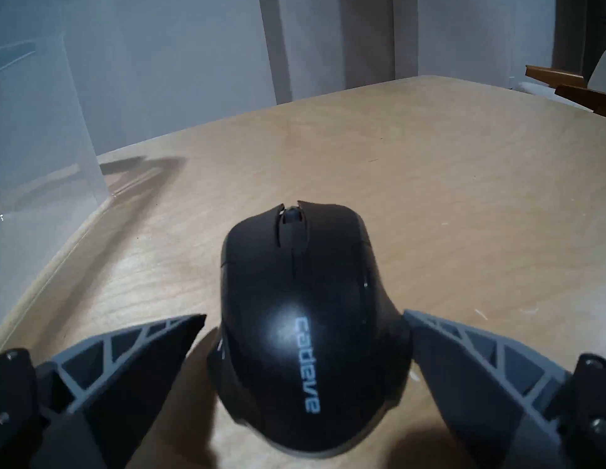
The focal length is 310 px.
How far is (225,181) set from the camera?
10.01 inches

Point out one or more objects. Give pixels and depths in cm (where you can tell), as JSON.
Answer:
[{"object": "black mouse", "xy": [298, 315]}, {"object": "plywood table", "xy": [467, 194], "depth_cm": 19.2}]

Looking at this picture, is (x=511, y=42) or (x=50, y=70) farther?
(x=511, y=42)

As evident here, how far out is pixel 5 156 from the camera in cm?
14.3

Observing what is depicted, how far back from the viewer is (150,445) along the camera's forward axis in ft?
0.305

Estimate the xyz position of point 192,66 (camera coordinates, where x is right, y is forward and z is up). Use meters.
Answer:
(-0.417, 1.086, 0.638)

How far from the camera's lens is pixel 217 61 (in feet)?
3.649

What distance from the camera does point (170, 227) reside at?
0.206 m

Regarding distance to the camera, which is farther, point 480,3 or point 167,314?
point 480,3

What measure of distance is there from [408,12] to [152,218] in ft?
5.828

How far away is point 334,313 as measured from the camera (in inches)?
3.27

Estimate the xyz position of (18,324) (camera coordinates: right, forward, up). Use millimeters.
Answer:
(-162, 145, -51)

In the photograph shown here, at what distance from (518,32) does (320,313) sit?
311.6cm

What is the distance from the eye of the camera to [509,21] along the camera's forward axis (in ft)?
5.453

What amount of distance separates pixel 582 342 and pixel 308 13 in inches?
65.50

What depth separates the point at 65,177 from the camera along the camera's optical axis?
0.199 meters

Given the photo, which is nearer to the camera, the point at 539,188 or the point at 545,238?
the point at 545,238

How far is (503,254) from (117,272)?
0.701 feet
